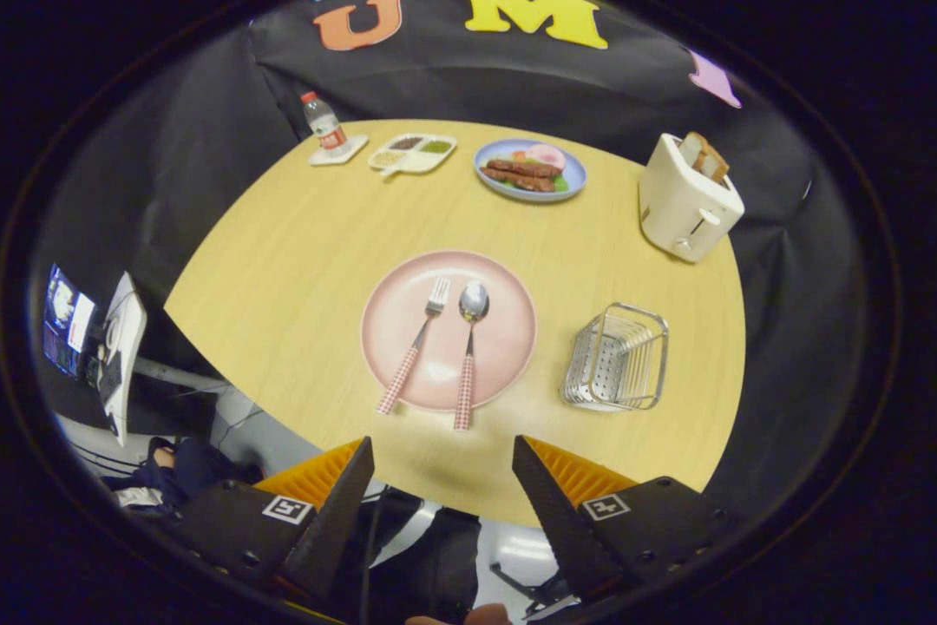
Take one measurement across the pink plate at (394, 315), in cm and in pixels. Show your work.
Real size: about 19.4 cm
Opposite edges: (361, 330), (535, 330)
Size in the image = 535 - 361 = 174 px
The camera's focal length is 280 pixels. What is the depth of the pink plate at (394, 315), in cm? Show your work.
Distance = focal length * real size / size in the image = 280 * 19.4 / 174 = 31.2 cm
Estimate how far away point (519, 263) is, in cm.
34.9
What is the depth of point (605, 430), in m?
0.246
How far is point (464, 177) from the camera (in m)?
0.430
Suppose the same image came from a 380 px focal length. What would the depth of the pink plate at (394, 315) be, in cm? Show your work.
Distance = focal length * real size / size in the image = 380 * 19.4 / 174 = 42.4 cm
